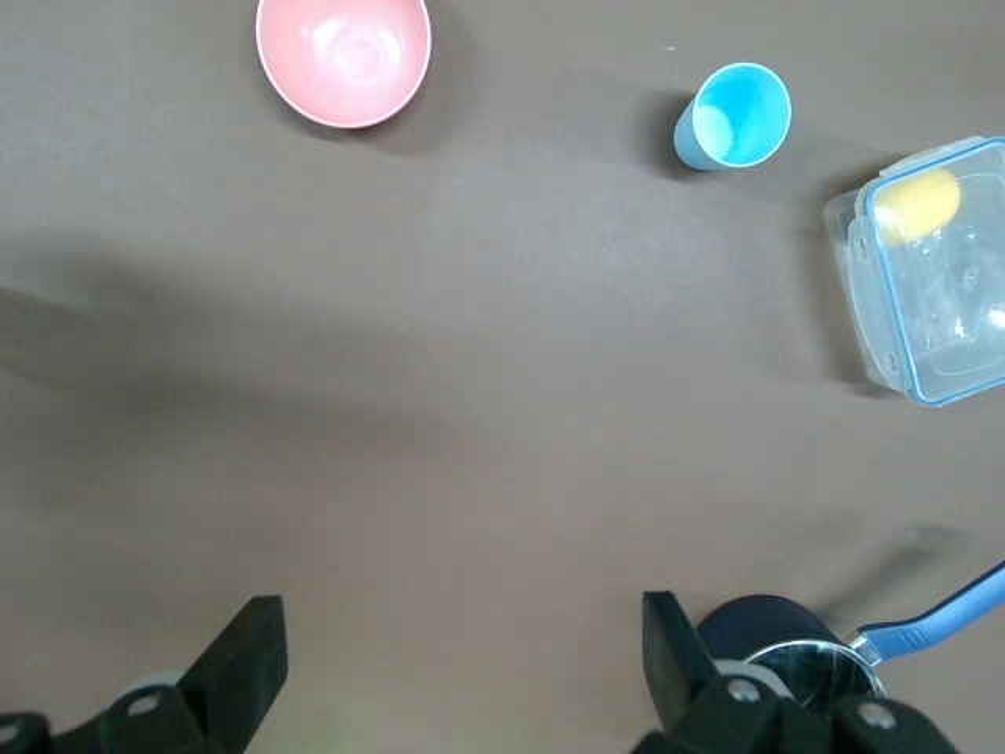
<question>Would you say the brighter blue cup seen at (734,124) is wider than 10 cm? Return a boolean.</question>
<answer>false</answer>
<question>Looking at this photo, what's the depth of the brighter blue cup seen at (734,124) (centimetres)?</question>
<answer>53.3 cm</answer>
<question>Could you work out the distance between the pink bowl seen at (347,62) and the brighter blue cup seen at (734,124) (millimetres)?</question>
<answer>339 mm</answer>
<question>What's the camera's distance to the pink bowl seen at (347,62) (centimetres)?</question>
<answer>50.9 cm</answer>
